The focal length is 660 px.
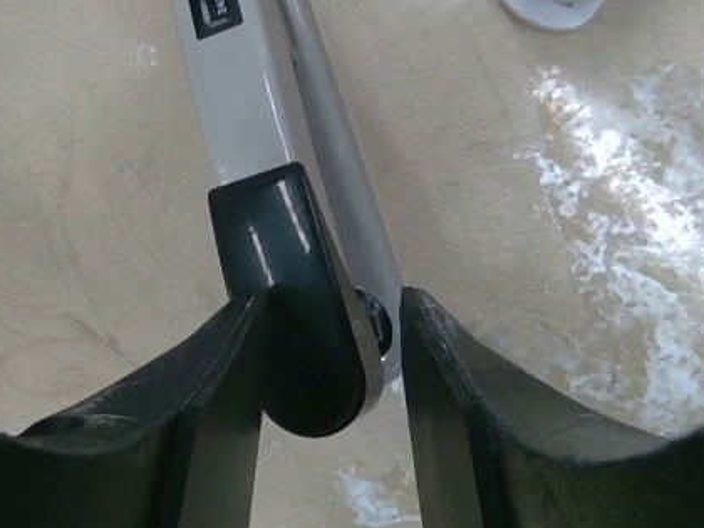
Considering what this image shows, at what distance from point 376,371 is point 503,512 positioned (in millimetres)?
99

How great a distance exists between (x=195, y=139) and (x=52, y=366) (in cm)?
9.9

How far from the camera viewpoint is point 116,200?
0.220m

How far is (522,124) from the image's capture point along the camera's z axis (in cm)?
19.1

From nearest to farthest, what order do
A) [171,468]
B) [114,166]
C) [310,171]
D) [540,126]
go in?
[171,468] < [310,171] < [540,126] < [114,166]

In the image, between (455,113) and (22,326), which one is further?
(22,326)

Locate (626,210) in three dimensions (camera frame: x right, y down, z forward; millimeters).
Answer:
(78, -15, 189)

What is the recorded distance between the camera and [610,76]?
7.23 inches

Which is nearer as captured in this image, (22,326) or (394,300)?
(394,300)

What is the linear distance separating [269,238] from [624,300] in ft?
0.354

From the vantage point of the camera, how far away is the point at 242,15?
0.517 feet

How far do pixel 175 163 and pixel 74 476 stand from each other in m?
0.178

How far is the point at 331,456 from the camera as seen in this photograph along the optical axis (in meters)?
0.221

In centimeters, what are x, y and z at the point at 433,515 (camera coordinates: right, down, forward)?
(1.3, 3.9, 10.6)

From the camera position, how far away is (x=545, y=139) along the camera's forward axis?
0.190 m

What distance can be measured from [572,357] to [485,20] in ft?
0.336

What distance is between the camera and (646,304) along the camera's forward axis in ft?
0.633

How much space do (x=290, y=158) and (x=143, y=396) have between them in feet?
0.267

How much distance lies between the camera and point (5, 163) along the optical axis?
0.226m

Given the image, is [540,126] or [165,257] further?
[165,257]

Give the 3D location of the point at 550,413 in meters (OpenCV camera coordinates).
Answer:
(0.024, 0.018, 0.080)

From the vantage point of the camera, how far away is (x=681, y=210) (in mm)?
186

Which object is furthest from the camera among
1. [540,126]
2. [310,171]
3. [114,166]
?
[114,166]
